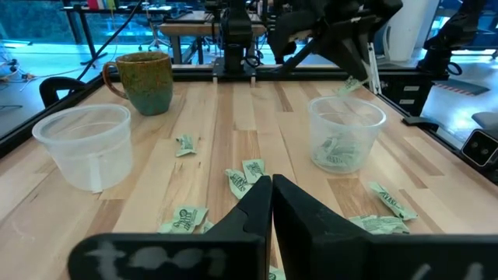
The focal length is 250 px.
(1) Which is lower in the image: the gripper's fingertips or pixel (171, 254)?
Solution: Pixel (171, 254).
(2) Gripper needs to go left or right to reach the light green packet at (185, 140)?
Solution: Left.
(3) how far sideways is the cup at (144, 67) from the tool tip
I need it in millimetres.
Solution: Left 211 mm.
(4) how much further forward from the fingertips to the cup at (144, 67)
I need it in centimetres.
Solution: 39.2 cm.
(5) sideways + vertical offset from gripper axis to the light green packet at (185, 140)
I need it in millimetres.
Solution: Left 128 mm / down 94 mm.
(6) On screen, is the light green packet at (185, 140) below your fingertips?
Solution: No.
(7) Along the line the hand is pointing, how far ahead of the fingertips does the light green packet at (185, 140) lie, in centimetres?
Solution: 32.8 cm.
